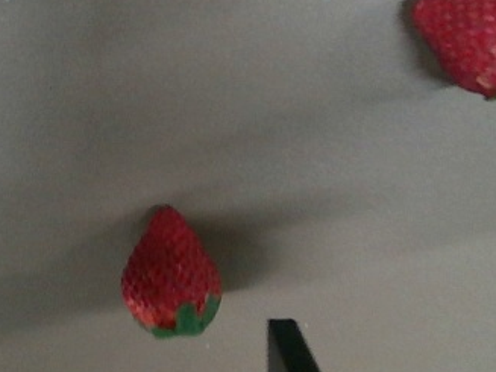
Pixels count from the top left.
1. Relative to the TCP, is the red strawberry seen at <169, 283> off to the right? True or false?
true
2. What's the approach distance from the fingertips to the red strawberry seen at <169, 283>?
Approx. 14 mm.
